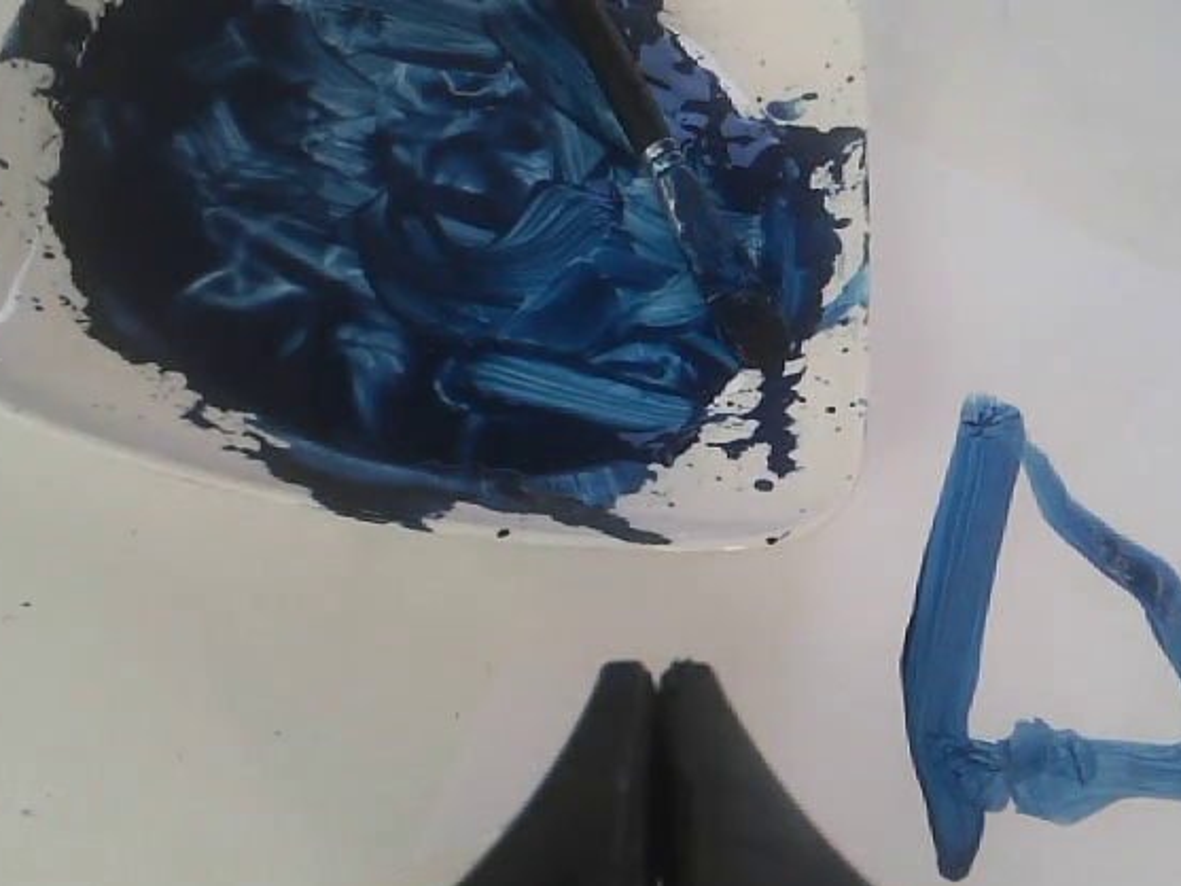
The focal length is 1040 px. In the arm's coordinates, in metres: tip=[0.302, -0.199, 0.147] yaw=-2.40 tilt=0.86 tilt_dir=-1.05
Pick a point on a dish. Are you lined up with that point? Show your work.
Dish: at (817, 437)
Where the gripper would land, going straight down: (504, 869)
Gap right in the picture ≈ 0.076 m
Gap up in the picture ≈ 0.111 m
Picture right, in the arm's axes = (cos(yaw), sin(yaw)) = (cos(-2.40), sin(-2.40)) = (-0.737, -0.675)
Picture up, in the arm's axes = (-sin(yaw), cos(yaw)) = (0.675, -0.737)
Move = gap right · picture right + gap up · picture up = 0.076 · (-0.737, -0.675) + 0.111 · (0.675, -0.737) = (0.019, -0.133) m
Target = tip + move = (0.302, -0.199) + (0.019, -0.133) = (0.321, -0.332) m
Distance to move = √(0.019² + (-0.133)²) = 0.134 m
Lined up (within 0.02 m)? 0.134 ≥ 0.02, so no
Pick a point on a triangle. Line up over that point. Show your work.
Triangle: at (955, 615)
Where the gripper would land, going straight down: (504, 869)
Gap right in the picture ≈ 0.123 m
Gap up in the picture ≈ 0.071 m
Picture right, in the arm's axes = (cos(yaw), sin(yaw)) = (cos(-2.40), sin(-2.40)) = (-0.737, -0.675)
Picture up, in the arm's axes = (-sin(yaw), cos(yaw)) = (0.675, -0.737)
Move = gap right · picture right + gap up · picture up = 0.123 · (-0.737, -0.675) + 0.071 · (0.675, -0.737) = (-0.043, -0.135) m
Target = tip + move = (0.302, -0.199) + (-0.043, -0.135) = (0.259, -0.334) m
Distance to move = √((-0.043)² + (-0.135)²) = 0.142 m
Lined up before the move (within 0.02 m)? 0.142 ≥ 0.02, so no
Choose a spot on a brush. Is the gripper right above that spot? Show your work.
Brush: at (647, 126)
Where the gripper would land, going straight down: (504, 869)
Gap right in the picture ≈ 0.028 m
Gap up in the picture ≈ 0.214 m
Picture right, in the arm's axes = (cos(yaw), sin(yaw)) = (cos(-2.40), sin(-2.40)) = (-0.737, -0.675)
Picture up, in the arm's axes = (-sin(yaw), cos(yaw)) = (0.675, -0.737)
Move = gap right · picture right + gap up · picture up = 0.028 · (-0.737, -0.675) + 0.214 · (0.675, -0.737) = (0.124, -0.177) m
Target = tip + move = (0.302, -0.199) + (0.124, -0.177) = (0.426, -0.376) m
Distance to move = √(0.124² + (-0.177)²) = 0.216 m
Lined up (within 0.02 m)? 0.216 ≥ 0.02, so no
